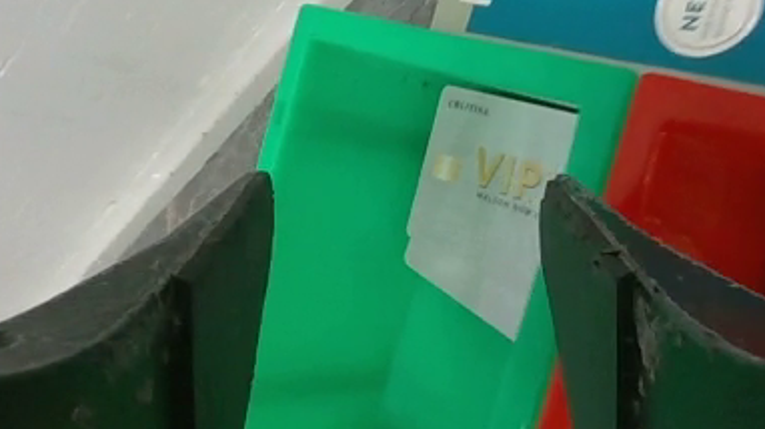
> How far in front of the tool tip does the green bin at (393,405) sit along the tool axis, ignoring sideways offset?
0.015 m.
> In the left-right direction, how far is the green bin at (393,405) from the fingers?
0.006 m left.
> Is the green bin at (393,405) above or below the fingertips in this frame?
Below.
